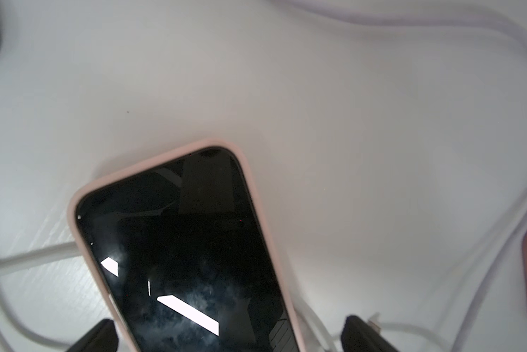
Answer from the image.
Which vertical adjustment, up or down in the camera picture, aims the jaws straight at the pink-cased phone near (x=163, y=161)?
up
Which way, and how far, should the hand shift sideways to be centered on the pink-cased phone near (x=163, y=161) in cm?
left by 2.9
